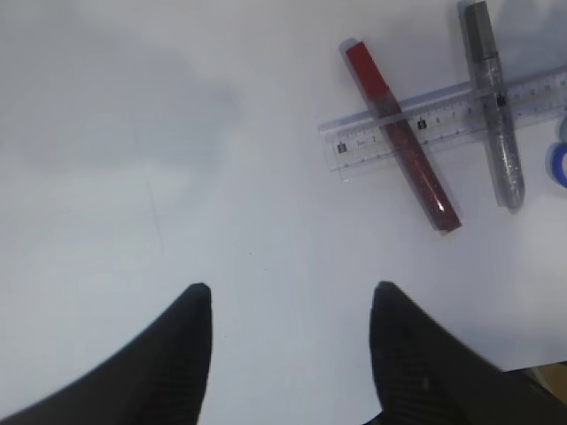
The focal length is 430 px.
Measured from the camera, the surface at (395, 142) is 262 millimetres away.
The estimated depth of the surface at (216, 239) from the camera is 269 millimetres.
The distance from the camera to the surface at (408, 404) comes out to 90 millimetres.
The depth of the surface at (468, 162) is 276 millimetres.
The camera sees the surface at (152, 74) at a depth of 253 millimetres.
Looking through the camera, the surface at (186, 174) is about 262 millimetres away.
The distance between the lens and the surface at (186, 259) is 269 millimetres.
